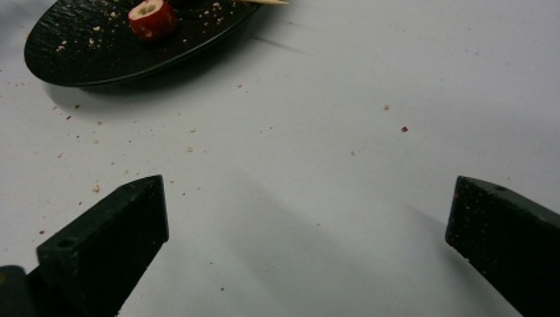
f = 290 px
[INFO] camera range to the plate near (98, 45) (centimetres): 22
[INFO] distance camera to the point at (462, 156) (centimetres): 12
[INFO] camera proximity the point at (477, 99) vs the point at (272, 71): point at (477, 99)
